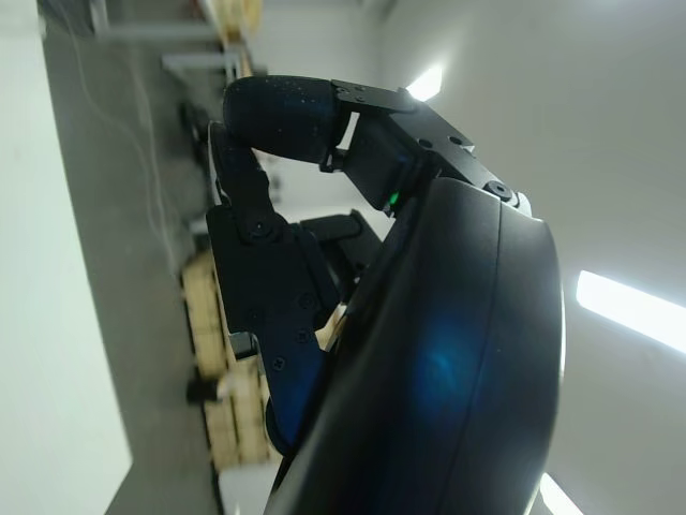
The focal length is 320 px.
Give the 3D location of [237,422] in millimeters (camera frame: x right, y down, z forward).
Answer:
(-984, 1784, 3368)

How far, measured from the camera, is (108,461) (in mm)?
536

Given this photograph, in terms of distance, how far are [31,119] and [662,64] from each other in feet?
8.302

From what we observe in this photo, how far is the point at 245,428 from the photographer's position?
3.401 metres

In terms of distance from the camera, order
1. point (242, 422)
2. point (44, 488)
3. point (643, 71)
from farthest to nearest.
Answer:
point (242, 422)
point (643, 71)
point (44, 488)

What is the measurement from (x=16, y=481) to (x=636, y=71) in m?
2.764

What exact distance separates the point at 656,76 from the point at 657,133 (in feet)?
0.964

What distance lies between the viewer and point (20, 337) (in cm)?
38.1

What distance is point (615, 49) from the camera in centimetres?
179.9

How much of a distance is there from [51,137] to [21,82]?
8.0 cm

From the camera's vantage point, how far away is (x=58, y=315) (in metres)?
0.452

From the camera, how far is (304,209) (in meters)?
4.191

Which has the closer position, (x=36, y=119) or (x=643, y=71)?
(x=36, y=119)

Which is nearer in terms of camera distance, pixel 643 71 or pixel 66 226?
pixel 66 226

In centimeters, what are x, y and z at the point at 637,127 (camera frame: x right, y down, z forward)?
(172.8, -70.4, 177.1)

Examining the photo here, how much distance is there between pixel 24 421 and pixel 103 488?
227 mm

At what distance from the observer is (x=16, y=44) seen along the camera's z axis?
39.3 centimetres

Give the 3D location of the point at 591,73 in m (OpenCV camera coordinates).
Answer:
(1.630, -1.118, 1.976)

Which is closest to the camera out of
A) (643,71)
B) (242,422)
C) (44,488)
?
(44,488)

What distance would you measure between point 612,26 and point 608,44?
95 mm

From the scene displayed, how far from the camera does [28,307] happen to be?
398 millimetres

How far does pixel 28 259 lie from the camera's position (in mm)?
406

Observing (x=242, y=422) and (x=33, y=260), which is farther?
(x=242, y=422)
